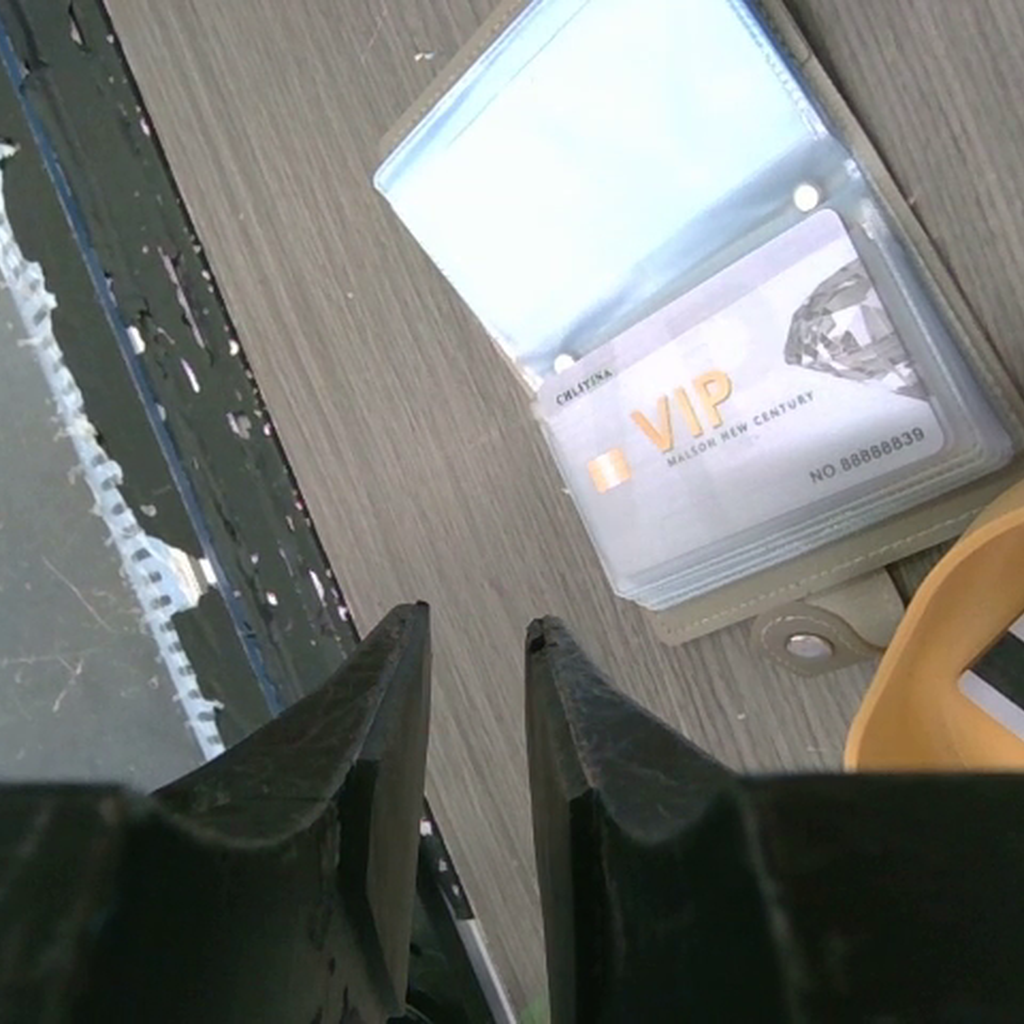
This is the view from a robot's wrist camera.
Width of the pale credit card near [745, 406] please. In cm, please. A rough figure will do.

5

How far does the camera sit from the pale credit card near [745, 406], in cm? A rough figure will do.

21

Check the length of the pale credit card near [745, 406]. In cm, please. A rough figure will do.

9

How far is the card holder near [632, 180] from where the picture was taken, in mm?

208

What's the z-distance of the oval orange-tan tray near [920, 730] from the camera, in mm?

199

